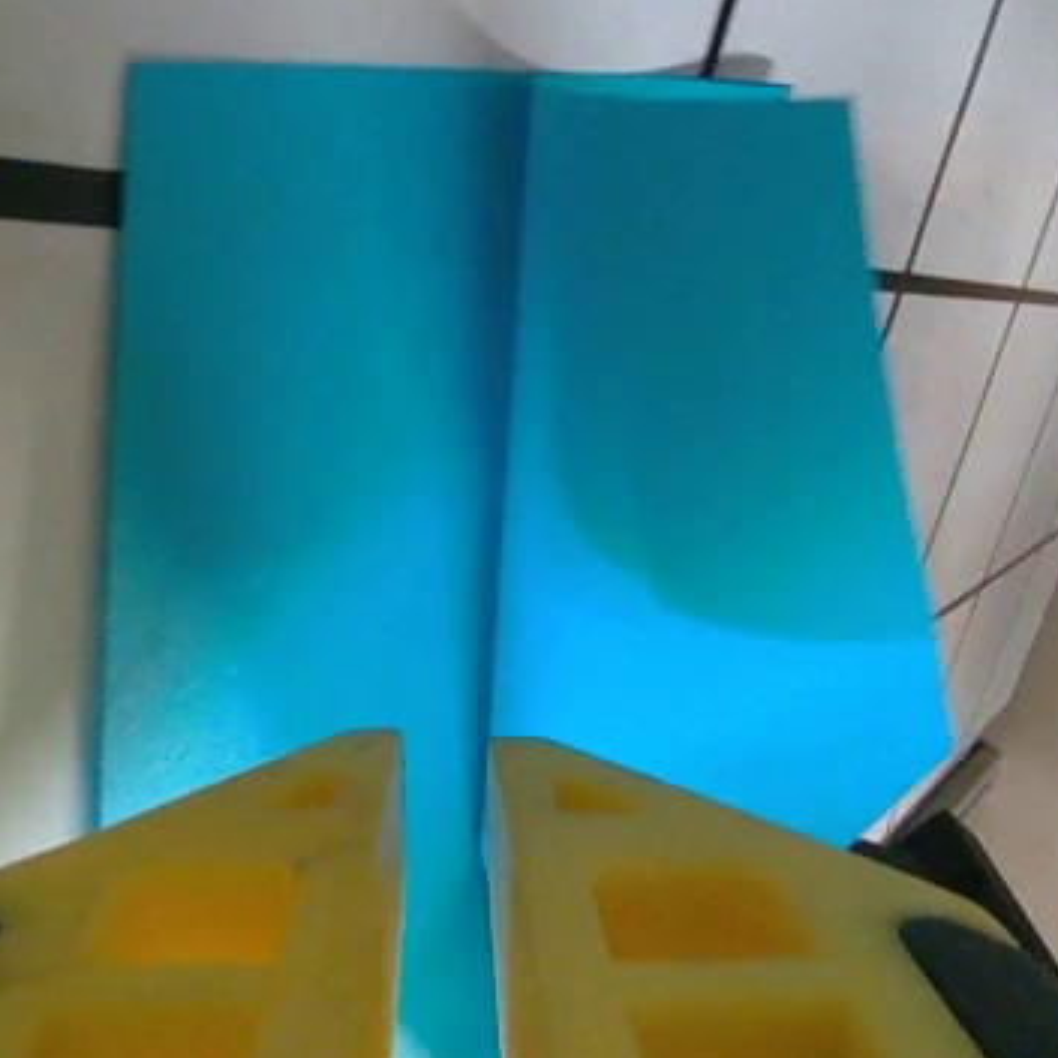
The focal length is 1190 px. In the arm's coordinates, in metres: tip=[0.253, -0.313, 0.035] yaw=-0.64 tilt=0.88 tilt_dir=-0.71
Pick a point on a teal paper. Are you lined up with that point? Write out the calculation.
Teal paper: pixel (359, 247)
Spot straight below the gripper: (240, 657)
Gap right in the picture ≈ 0.017 m
Gap up in the picture ≈ 0.034 m
Picture right, in the arm's axes = (cos(yaw), sin(yaw)) = (cos(-0.64), sin(-0.64)) = (0.802, -0.597)
Picture up, in the arm's axes = (-sin(yaw), cos(yaw)) = (0.597, 0.802)
Move = gap right * picture right + gap up * picture up = 0.017 * (0.802, -0.597) + 0.034 * (0.597, 0.802) = (0.034, 0.017) m
Goal = tip + move = (0.253, -0.313) + (0.034, 0.017) = (0.287, -0.296) m
Distance to move = sqrt(0.034^2 + 0.017^2) = 0.038 m
Lined up (within 0.02 m)? 0.038 >= 0.02, so no
